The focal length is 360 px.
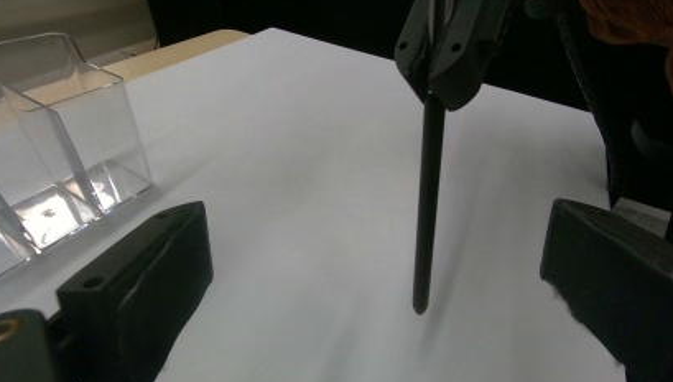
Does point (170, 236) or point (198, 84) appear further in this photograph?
point (198, 84)

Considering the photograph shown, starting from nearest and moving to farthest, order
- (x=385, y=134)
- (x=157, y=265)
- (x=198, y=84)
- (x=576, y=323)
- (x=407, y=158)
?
(x=157, y=265) → (x=576, y=323) → (x=407, y=158) → (x=385, y=134) → (x=198, y=84)

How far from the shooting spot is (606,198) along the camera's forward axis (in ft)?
1.028

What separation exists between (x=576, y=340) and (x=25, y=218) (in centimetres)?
32.7

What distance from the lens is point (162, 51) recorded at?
532 millimetres

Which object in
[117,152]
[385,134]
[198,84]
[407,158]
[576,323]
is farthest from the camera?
[198,84]

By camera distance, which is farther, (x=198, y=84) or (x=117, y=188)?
(x=198, y=84)

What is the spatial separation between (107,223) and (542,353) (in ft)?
0.936

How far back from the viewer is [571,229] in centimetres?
7.9

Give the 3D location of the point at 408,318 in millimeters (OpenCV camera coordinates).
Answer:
(43, 75, 209)

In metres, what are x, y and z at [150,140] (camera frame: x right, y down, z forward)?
(-0.167, -0.045, 0.321)

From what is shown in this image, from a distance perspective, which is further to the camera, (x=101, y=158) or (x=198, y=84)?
(x=198, y=84)

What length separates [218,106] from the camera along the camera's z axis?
1.249 ft

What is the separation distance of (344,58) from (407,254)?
360mm

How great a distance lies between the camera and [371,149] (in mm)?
342

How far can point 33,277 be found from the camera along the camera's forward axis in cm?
20.9

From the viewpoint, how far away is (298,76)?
454 millimetres

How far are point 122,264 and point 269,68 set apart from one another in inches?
17.47

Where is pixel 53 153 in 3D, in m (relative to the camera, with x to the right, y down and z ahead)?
(-0.160, -0.021, 0.202)

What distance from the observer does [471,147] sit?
1.180 ft

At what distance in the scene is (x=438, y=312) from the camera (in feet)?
0.702

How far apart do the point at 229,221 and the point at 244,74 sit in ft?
0.838

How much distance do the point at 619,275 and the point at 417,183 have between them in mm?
243
